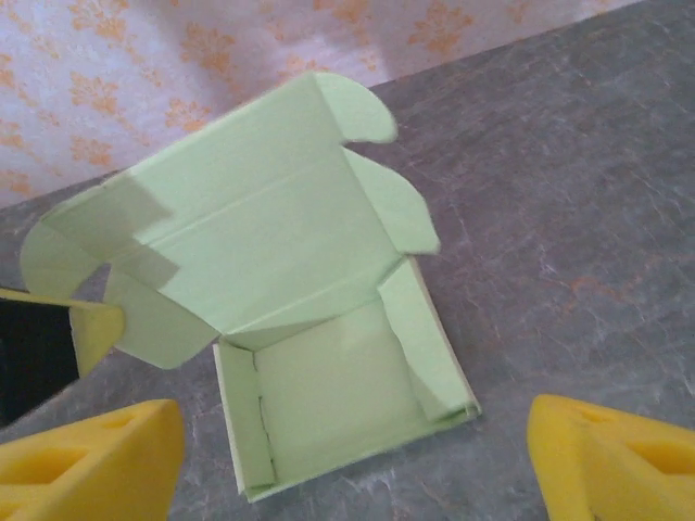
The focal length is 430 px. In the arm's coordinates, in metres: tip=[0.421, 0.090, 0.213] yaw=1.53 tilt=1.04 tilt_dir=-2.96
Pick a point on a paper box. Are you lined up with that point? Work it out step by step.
Paper box: at (316, 403)
Going straight down, the gripper lands at: (468, 478)
Gap right in the image ≈ -0.100 m
Gap up in the image ≈ 0.051 m
Image right, in the arm's axes = (cos(yaw), sin(yaw)) = (cos(1.53), sin(1.53)) = (0.041, 0.999)
Image up, in the arm's axes = (-sin(yaw), cos(yaw)) = (-0.999, 0.041)
Move = gap right · image right + gap up · image up = -0.100 · (0.041, 0.999) + 0.051 · (-0.999, 0.041) = (-0.055, -0.098) m
Goal = tip + move = (0.421, 0.090) + (-0.055, -0.098) = (0.366, -0.008) m
Distance to move = √((-0.055)² + (-0.098)²) = 0.112 m
Lined up (within 0.02 m)? 0.112 ≥ 0.02, so no
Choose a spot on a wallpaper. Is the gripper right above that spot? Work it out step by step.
Wallpaper: at (164, 65)
Going straight down, the gripper lands at: (468, 478)
Gap right in the image ≈ -0.234 m
Gap up in the image ≈ 0.366 m
Image right, in the arm's axes = (cos(yaw), sin(yaw)) = (cos(1.53), sin(1.53)) = (0.041, 0.999)
Image up, in the arm's axes = (-sin(yaw), cos(yaw)) = (-0.999, 0.041)
Move = gap right · image right + gap up · image up = -0.234 · (0.041, 0.999) + 0.366 · (-0.999, 0.041) = (-0.375, -0.219) m
Goal = tip + move = (0.421, 0.090) + (-0.375, -0.219) = (0.046, -0.129) m
Distance to move = √((-0.375)² + (-0.219)²) = 0.434 m
Lined up (within 0.02 m)? 0.434 ≥ 0.02, so no
